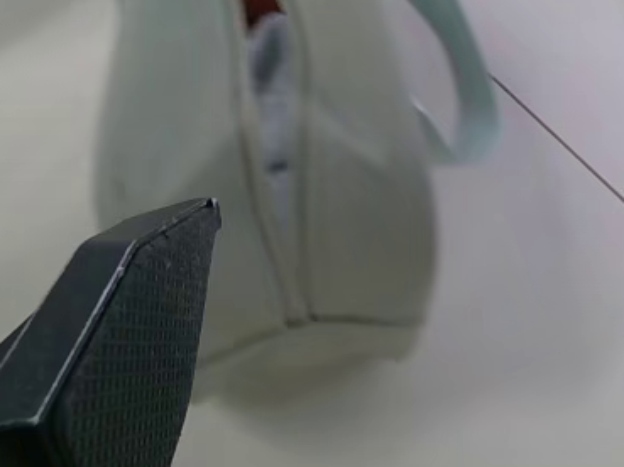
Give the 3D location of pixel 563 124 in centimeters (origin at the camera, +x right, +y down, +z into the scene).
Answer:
(13.8, -6.0, 35.2)

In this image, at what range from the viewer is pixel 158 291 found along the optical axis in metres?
0.08

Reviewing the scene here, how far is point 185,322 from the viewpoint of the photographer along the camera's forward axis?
0.09 metres

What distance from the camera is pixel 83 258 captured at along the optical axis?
0.08 metres

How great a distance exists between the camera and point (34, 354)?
6.6 cm

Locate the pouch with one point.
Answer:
[262,68]

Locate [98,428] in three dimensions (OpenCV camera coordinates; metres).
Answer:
(-0.020, 0.018, 0.067)

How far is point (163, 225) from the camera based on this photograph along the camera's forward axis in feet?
0.28

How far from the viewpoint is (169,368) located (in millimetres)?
86

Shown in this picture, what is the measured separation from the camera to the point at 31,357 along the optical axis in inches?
2.58

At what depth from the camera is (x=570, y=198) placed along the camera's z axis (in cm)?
31.9
